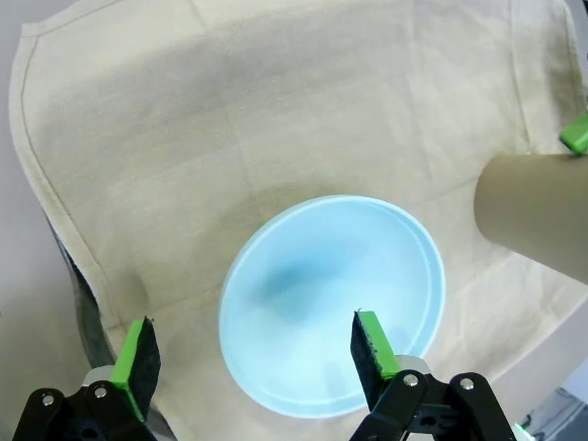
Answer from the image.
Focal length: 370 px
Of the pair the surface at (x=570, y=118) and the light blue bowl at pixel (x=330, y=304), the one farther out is the surface at (x=570, y=118).
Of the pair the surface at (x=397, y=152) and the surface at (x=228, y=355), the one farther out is the surface at (x=397, y=152).
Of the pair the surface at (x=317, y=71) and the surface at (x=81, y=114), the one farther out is the surface at (x=317, y=71).
